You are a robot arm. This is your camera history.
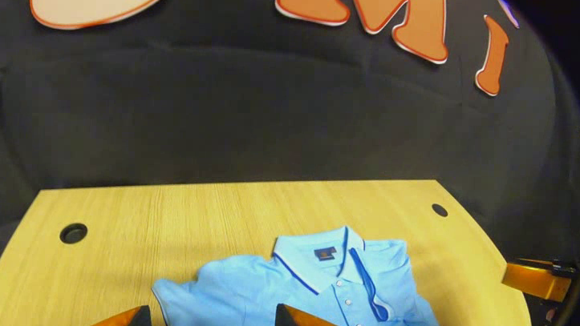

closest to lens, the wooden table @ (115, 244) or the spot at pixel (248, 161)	wooden table @ (115, 244)
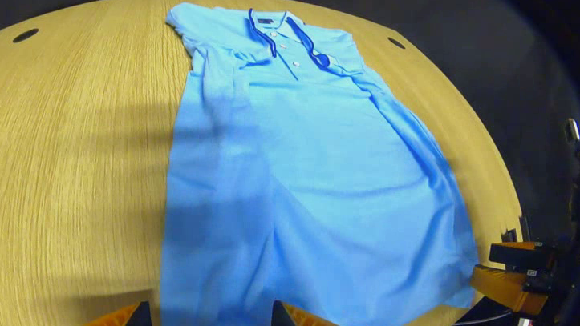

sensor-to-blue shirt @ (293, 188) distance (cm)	21.4
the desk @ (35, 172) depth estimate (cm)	14.0
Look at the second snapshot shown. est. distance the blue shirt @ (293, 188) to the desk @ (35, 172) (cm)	23.0
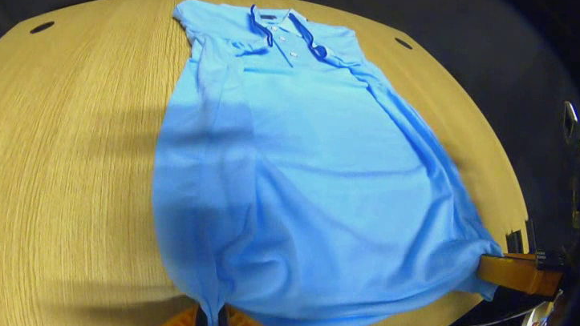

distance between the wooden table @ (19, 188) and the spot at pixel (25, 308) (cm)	12.2
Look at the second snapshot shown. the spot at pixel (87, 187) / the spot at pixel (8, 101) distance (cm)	20.4
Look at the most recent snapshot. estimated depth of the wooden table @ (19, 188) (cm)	12.7
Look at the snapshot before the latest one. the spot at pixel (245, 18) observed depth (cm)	35.9
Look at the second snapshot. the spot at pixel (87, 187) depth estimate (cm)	15.4
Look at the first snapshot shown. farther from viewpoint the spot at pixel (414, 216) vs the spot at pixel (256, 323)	spot at pixel (414, 216)
